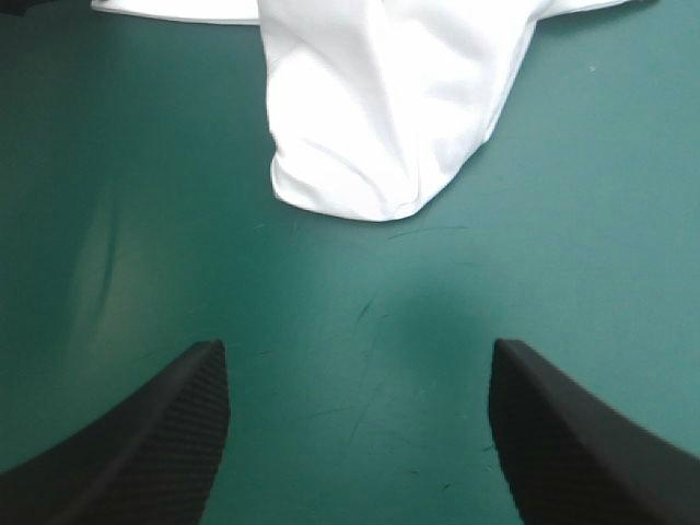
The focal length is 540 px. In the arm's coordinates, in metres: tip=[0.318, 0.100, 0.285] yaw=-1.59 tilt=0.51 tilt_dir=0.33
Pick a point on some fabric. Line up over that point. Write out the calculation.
Fabric: at (387, 90)
Going straight down, the gripper lands at: (414, 331)
Gap right in the picture: about -0.014 m
Gap up in the picture: about 0.137 m
Picture right, in the arm's axes = (cos(yaw), sin(yaw)) = (cos(-1.59), sin(-1.59)) = (-0.019, -1.000)
Picture up, in the arm's axes = (-sin(yaw), cos(yaw)) = (1.000, -0.019)
Move = gap right * picture right + gap up * picture up = -0.014 * (-0.019, -1.000) + 0.137 * (1.000, -0.019) = (0.137, 0.011) m
Goal = tip + move = (0.318, 0.100) + (0.137, 0.011) = (0.455, 0.111) m
Distance to move = sqrt(0.137^2 + 0.011^2) = 0.137 m
Lined up to begin with (within 0.02 m)? 0.137 >= 0.02, so no
